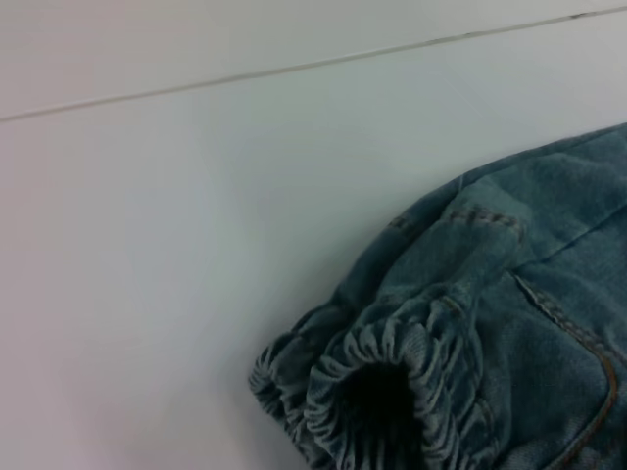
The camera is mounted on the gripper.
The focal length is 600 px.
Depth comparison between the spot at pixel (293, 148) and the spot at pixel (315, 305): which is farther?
The spot at pixel (293, 148)
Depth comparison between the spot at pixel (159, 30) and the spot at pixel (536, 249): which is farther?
The spot at pixel (159, 30)
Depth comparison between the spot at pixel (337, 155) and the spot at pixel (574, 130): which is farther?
The spot at pixel (574, 130)
